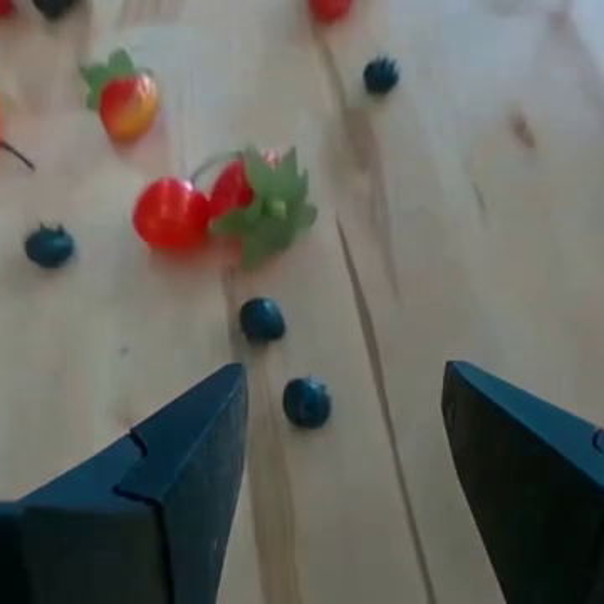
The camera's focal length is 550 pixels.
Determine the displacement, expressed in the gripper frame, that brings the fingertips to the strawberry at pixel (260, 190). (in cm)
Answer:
2.3cm left, 2.9cm up and 7.4cm forward
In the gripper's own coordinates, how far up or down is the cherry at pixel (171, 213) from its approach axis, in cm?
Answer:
2.0cm up
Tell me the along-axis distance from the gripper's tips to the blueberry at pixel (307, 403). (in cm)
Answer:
Roughly 4.6cm
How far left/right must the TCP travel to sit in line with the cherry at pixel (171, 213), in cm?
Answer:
5.3cm left
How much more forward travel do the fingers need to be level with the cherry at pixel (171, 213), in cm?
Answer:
Roughly 8.1cm
